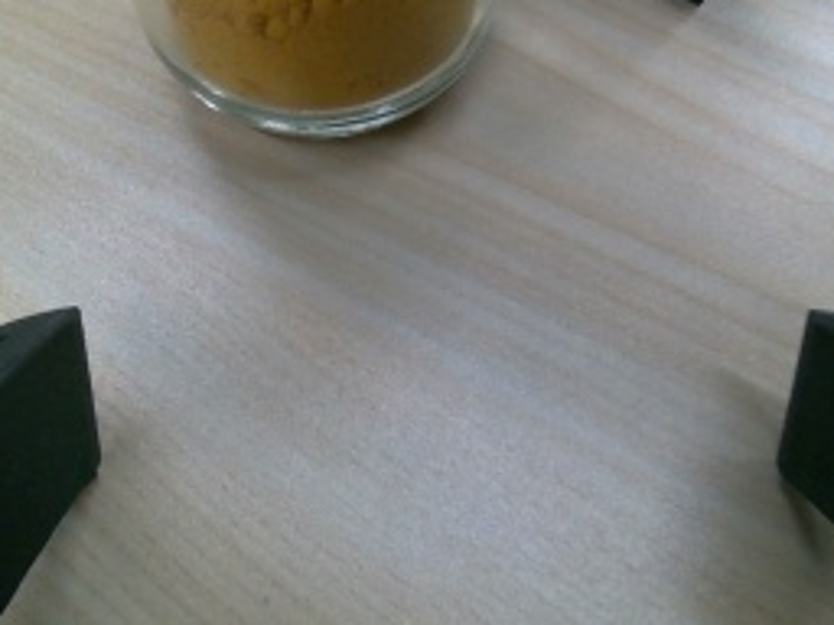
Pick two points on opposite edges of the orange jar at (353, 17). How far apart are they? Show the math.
Real span ≈ 7.4 cm
Edge pixels: (141, 17), (490, 17)
Span in the image = 490 - 141 = 349 px
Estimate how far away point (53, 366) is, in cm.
8.6
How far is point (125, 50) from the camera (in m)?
0.18
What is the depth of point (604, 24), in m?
0.19
